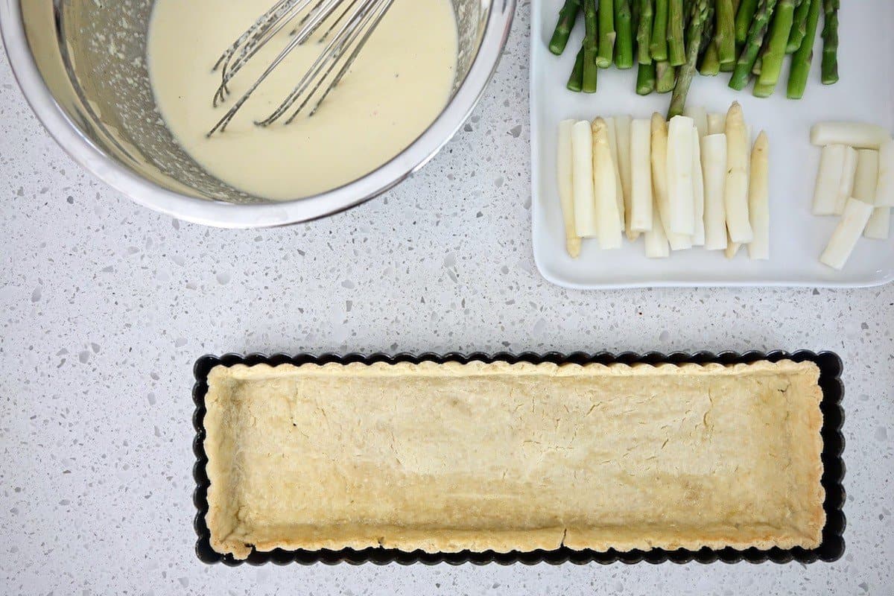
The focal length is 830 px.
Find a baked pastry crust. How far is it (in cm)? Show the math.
Pixel: (513, 458)
Edge pixels: (209, 458), (817, 454)
Apparent size = sqrt((817 - 209)^2 + (458 - 454)^2) = 608 px
Real size ≈ 32.9 cm
Depth = focal length * real size / apparent size = 830 * 32.9 / 608 = 44.9 cm
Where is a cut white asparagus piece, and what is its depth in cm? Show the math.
Pixel: (737, 177)
Edge pixels: (736, 102), (741, 243)
Apparent size = sqrt((741 - 736)^2 + (243 - 102)^2) = 141 px
Real size ≈ 7.7 cm
Depth = focal length * real size / apparent size = 830 * 7.7 / 141 = 45.3 cm
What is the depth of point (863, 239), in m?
0.46
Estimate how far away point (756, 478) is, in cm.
45.0
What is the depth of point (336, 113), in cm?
40.8
